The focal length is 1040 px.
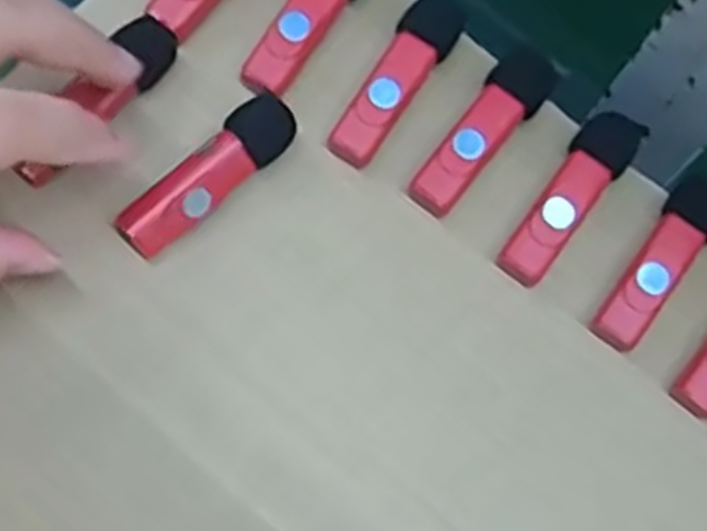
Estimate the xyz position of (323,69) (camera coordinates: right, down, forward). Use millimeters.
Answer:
(-10, -66, 352)

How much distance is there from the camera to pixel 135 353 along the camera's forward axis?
1.054ft

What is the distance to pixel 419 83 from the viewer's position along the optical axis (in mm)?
344

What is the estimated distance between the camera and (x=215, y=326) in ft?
1.065

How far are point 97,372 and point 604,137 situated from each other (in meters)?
0.179

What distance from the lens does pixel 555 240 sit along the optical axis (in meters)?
0.328

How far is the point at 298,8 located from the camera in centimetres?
33.9

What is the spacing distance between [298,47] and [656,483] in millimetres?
180

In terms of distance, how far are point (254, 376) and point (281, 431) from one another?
0.019 meters

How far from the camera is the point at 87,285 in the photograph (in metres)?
0.324

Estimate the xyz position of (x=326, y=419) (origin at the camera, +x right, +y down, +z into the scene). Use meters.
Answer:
(-0.008, 0.048, 0.321)

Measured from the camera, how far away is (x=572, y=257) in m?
0.340

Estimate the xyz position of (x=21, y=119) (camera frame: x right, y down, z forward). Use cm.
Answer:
(-8.4, -3.7, 26.2)

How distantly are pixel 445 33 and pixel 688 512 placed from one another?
6.83 inches

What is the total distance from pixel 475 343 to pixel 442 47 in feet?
0.328

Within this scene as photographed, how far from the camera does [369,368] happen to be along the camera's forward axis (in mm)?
326

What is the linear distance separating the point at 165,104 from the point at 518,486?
0.550 ft

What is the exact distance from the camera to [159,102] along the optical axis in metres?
0.341
